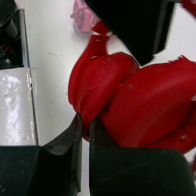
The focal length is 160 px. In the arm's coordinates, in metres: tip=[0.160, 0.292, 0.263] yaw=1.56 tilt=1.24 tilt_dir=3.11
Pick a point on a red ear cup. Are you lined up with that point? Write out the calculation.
Red ear cup: at (101, 87)
Spot straight below the gripper: (87, 117)
Offset right in the image ≈ 0.008 m
Offset up in the image ≈ 0.011 m
Image right, in the arm's axes = (cos(yaw), sin(yaw)) = (cos(1.56), sin(1.56)) = (0.011, 1.000)
Image up, in the arm's axes = (-sin(yaw), cos(yaw)) = (-1.000, 0.011)
Move = offset right * image right + offset up * image up = 0.008 * (0.011, 1.000) + 0.011 * (-1.000, 0.011) = (-0.011, 0.008) m
Target = tip + move = (0.160, 0.292) + (-0.011, 0.008) = (0.149, 0.300) m
Distance to move = sqrt((-0.011)^2 + 0.008^2) = 0.014 m
Lined up (within 0.02 m)? 0.014 < 0.02, so yes
